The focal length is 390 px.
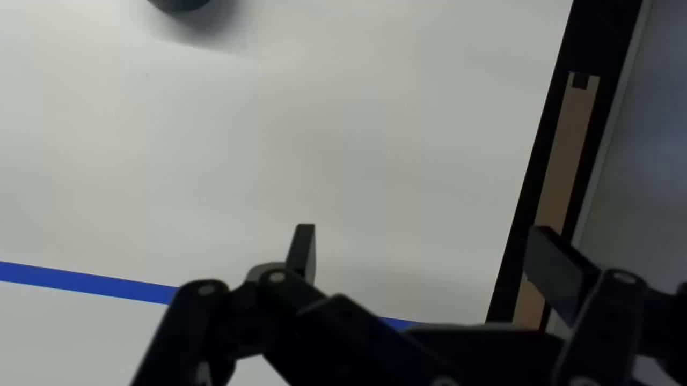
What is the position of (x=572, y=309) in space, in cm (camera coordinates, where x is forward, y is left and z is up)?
(12.9, -7.4, -3.8)

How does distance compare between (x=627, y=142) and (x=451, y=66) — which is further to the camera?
(x=627, y=142)

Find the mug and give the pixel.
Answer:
[180, 5]

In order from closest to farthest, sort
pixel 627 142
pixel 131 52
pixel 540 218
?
1. pixel 131 52
2. pixel 627 142
3. pixel 540 218

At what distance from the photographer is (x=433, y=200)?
0.475 m

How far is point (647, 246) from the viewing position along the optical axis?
3.369 ft

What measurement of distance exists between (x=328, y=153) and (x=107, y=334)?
0.347 m

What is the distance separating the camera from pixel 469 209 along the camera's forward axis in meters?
0.480

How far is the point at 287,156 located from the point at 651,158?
3.539 feet

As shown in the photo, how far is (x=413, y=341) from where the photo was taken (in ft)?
0.265

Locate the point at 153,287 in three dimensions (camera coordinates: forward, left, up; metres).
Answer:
(0.470, 0.229, -0.111)

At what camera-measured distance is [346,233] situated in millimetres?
474

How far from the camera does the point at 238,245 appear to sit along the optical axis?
467mm

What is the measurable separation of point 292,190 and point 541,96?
1.015 feet

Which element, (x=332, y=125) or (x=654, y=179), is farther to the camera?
(x=654, y=179)

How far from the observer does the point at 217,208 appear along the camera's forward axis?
1.496ft

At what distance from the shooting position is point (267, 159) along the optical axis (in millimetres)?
449

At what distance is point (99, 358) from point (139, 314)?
0.077 m
